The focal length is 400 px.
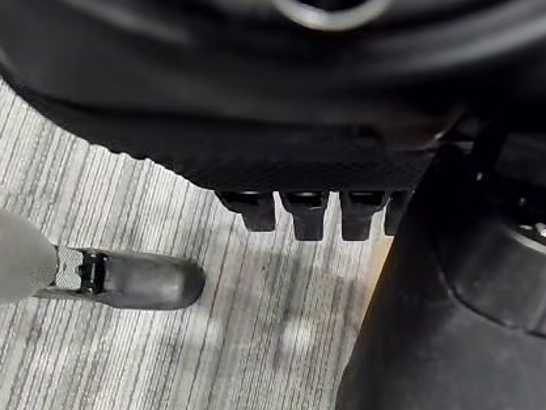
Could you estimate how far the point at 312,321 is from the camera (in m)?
0.517

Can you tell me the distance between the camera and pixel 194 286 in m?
0.500

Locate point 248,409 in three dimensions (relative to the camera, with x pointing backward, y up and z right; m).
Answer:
(-0.481, -0.256, -0.032)

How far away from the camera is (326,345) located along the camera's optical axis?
51.1cm

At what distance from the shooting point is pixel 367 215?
0.144 meters

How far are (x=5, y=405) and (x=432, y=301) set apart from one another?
0.566 metres

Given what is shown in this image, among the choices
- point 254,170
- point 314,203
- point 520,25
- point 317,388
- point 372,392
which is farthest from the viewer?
point 317,388

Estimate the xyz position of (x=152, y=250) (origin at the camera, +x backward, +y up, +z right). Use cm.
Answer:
(-52.2, -5.9, -14.6)

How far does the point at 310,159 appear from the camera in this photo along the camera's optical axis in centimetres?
7.3

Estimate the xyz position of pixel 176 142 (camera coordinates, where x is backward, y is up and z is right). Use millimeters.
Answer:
(-70, 10, -15)

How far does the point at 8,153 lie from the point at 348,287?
17.59 inches

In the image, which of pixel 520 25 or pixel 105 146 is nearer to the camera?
pixel 520 25

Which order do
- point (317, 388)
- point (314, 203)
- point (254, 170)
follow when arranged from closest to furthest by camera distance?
point (254, 170), point (314, 203), point (317, 388)

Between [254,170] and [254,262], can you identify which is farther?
[254,262]

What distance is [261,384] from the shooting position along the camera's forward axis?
0.490m

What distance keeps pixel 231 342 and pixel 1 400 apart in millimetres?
253

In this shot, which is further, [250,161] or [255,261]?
[255,261]

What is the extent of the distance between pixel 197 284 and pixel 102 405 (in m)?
0.173

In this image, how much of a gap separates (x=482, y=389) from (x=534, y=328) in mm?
14

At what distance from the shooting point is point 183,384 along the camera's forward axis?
0.484m

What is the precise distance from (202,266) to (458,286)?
486 millimetres

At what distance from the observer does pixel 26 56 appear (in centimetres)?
6.0

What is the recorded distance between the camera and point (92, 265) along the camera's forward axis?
48.0cm
